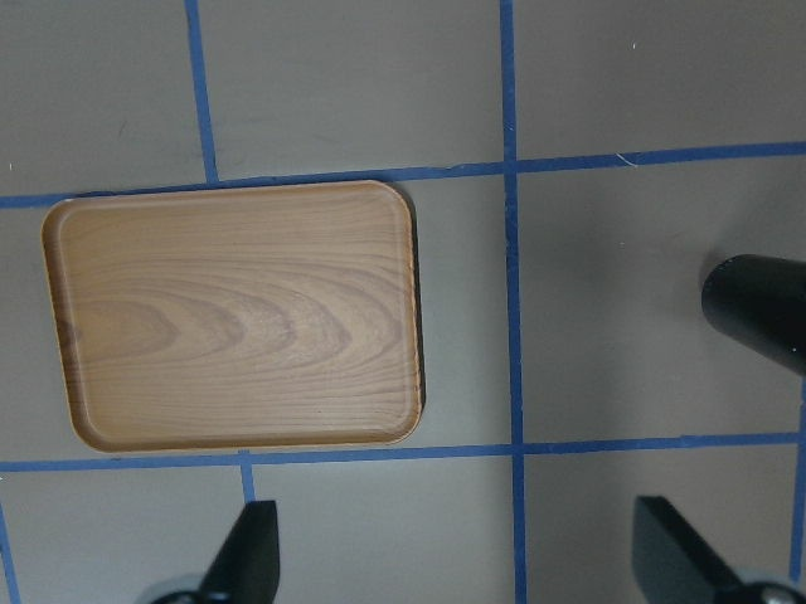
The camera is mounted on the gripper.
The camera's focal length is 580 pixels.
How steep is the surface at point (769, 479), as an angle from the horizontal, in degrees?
Approx. 0°
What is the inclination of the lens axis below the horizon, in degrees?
Approx. 79°
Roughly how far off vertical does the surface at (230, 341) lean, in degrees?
Approx. 90°
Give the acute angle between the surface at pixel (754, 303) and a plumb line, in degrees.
Approx. 0°
